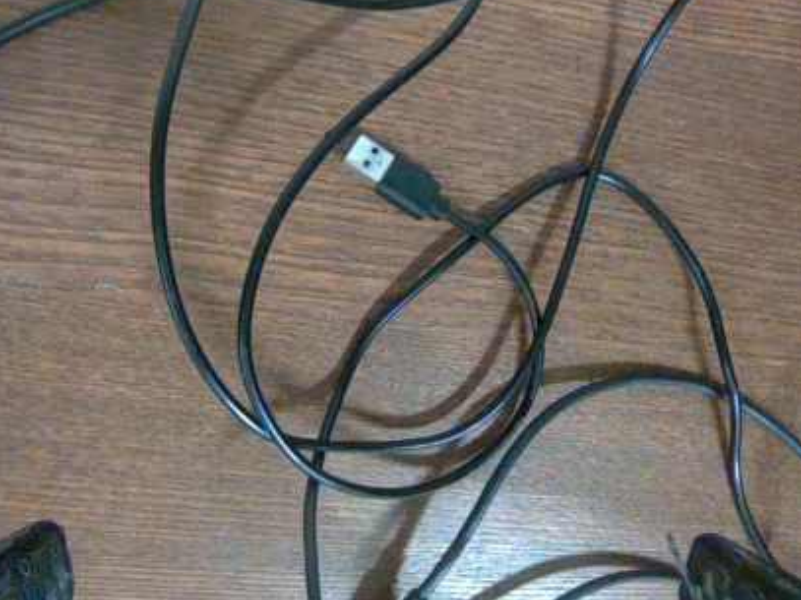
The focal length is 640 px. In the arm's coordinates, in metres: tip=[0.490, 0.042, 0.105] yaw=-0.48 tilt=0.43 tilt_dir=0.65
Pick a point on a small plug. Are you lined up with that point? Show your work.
Small plug: pixel (402, 180)
Going straight down, the gripper lands at: (316, 420)
Offset right in the picture ≈ 0.026 m
Offset up in the picture ≈ 0.076 m
Picture right, in the arm's axes = (cos(yaw), sin(yaw)) = (cos(-0.48), sin(-0.48)) = (0.887, -0.462)
Picture up, in the arm's axes = (-sin(yaw), cos(yaw)) = (0.462, 0.887)
Move = offset right × picture right + offset up × picture up = 0.026 × (0.887, -0.462) + 0.076 × (0.462, 0.887) = (0.058, 0.055) m
Goal = tip + move = (0.490, 0.042) + (0.058, 0.055) = (0.548, 0.097) m
Distance to move = √(0.058² + 0.055²) = 0.080 m
Lined up (within 0.02 m)? 0.080 ≥ 0.02, so no
